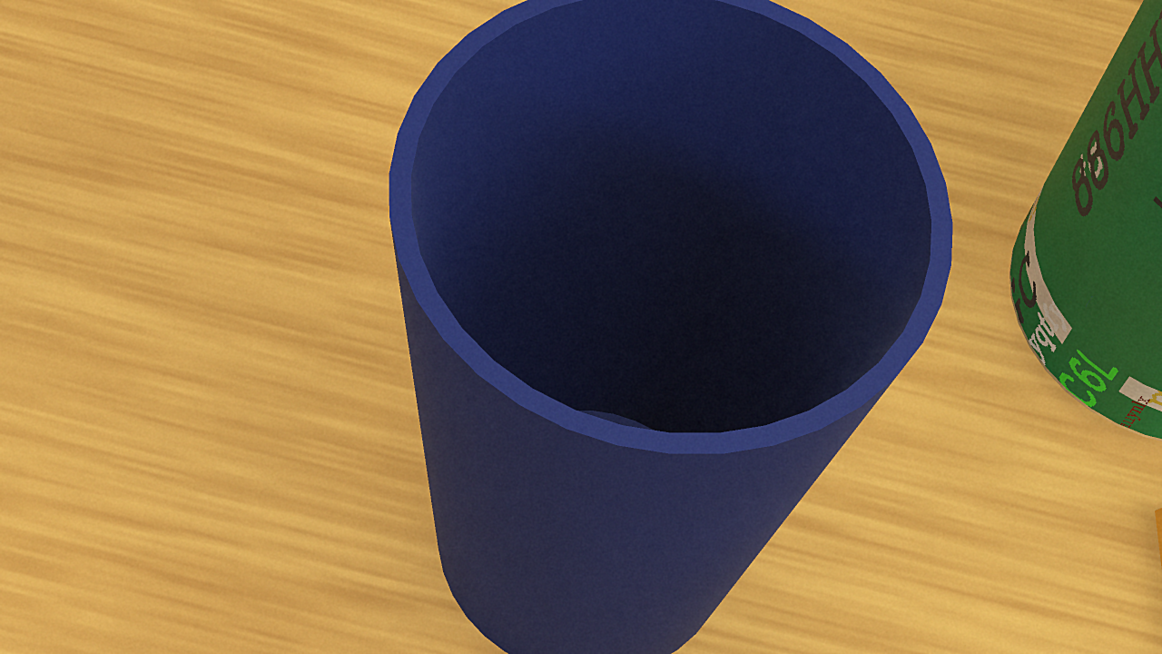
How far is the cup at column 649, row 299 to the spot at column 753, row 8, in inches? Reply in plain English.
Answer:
Around 2.9 inches, point to point.
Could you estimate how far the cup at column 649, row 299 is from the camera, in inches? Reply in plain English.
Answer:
Around 13.9 inches.
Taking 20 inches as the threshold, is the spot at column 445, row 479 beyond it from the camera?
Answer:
no
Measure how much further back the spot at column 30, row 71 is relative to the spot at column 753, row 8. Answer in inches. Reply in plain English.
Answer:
Depth difference is 4.6 inches.
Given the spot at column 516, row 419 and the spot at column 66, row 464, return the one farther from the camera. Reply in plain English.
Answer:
The spot at column 66, row 464, by depth.
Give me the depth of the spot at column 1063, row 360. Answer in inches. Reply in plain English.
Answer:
Approximately 15.4 inches.
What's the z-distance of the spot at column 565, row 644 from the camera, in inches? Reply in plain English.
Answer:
About 13.5 inches from the camera.
